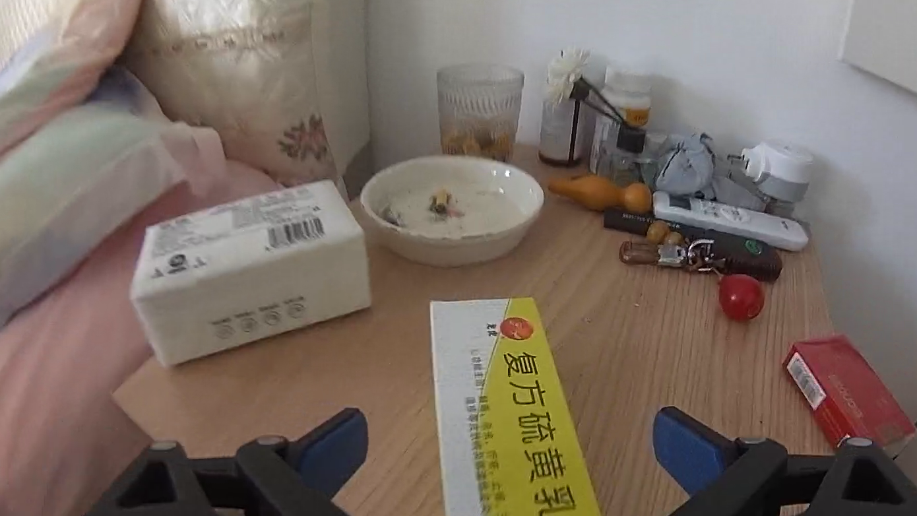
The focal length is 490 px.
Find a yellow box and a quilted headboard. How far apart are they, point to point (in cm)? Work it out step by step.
Yellow box: pixel (515, 476), depth ≈ 16.0 cm
Quilted headboard: pixel (251, 35), depth ≈ 39.8 cm
Offset in the image plane ≈ 42.2 cm
Depth offset = 39.8 − 16.0 = 23.8 cm
Distance = √(offset in the image plane² + depth offset²) = √(42.2² + 23.8²) = 48.4 cm
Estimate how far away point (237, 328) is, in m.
0.237
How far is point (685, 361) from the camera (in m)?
0.267
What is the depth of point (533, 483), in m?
0.157
